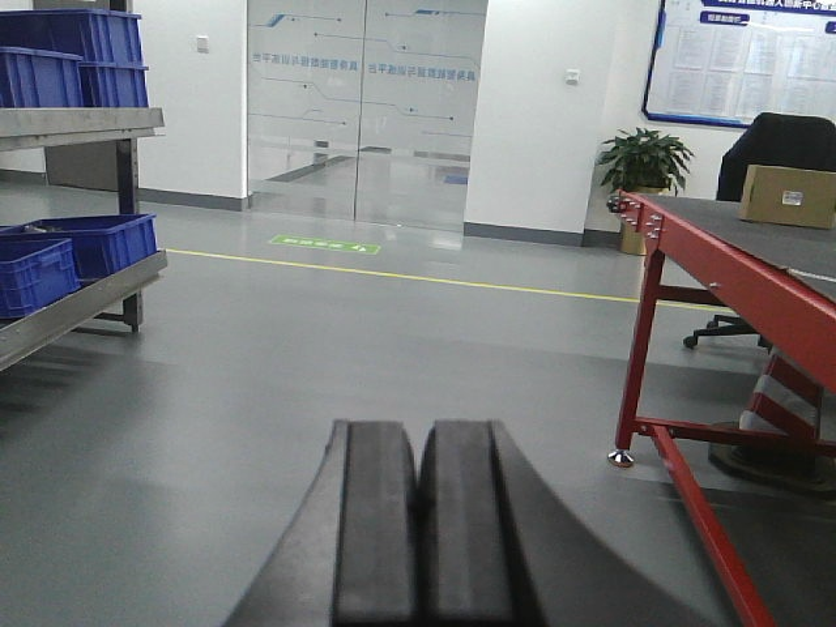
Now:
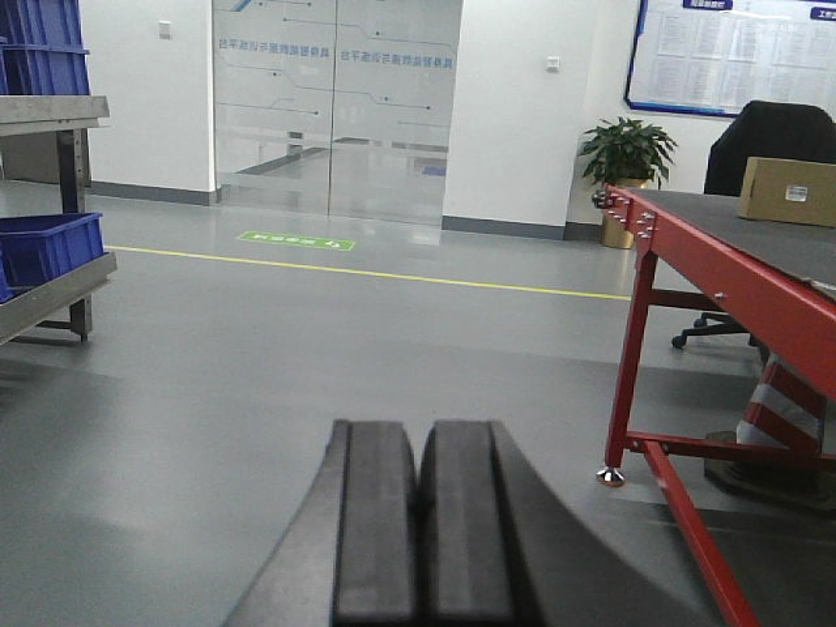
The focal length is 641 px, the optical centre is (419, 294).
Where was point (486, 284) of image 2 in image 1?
[506, 286]
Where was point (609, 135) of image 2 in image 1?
[627, 145]
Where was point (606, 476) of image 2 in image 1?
[617, 457]
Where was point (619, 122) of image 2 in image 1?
[637, 132]
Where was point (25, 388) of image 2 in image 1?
[84, 372]
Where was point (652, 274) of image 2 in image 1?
[659, 272]
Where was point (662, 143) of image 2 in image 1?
[679, 152]
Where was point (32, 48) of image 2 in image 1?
[102, 65]
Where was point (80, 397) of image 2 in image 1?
[134, 381]
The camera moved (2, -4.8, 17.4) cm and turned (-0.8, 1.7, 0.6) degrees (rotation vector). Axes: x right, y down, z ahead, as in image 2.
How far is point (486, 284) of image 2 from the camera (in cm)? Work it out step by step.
In image 1: (506, 286)
Lens distortion: small
Without the rotation = (506, 286) rotated by (0.8, -1.7, -0.6) degrees = (487, 276)
Parallax in y = 276 − 284 = -8 px, too small to triangulate
Depth by eye ≈ 360.6 cm
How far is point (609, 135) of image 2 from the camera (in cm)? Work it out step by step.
In image 1: (627, 145)
Lens distortion: small
Without the rotation = (627, 145) rotated by (0.8, -1.7, -0.6) degrees = (605, 135)
Parallax in x = 605 − 609 = -4 px, too small to triangulate
Depth by eye ≈ 462.8 cm
